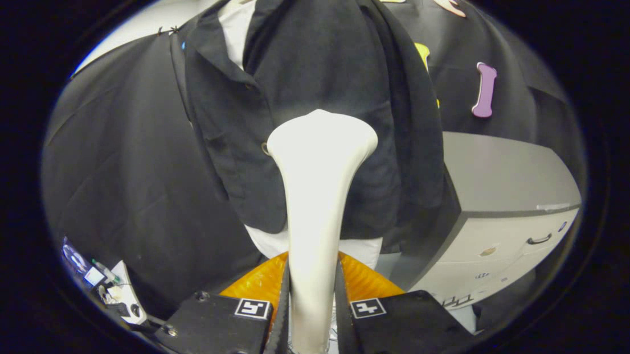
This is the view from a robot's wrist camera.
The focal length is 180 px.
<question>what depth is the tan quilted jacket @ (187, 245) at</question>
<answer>Can't see any tan quilted jacket</answer>
<question>Which object, pixel (310, 96) or pixel (262, 290), has more distance to the camera?</question>
<answer>Pixel (310, 96)</answer>
<question>From pixel (298, 97), how far is the dark jacket @ (332, 75)?</question>
<answer>55 millimeters</answer>
